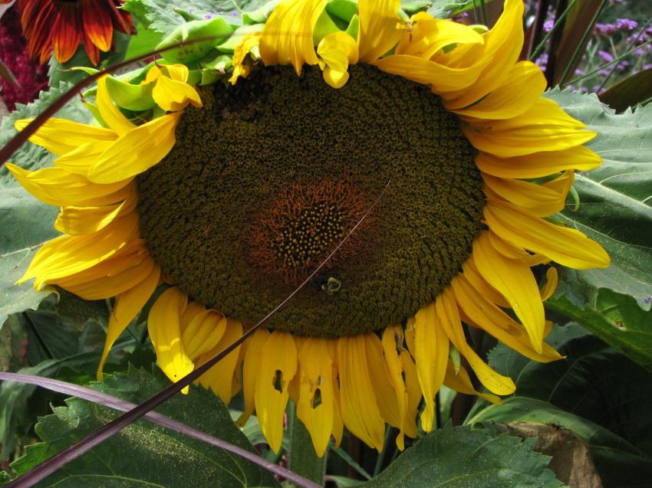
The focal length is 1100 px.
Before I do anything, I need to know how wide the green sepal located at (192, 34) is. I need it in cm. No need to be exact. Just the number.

2

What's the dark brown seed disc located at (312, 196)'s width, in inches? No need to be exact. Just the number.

8

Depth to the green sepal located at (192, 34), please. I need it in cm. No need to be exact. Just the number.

60

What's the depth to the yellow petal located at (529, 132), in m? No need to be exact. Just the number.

0.64

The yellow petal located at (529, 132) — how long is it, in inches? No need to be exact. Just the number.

3

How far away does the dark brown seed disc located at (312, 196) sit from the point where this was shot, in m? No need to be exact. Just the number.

0.68

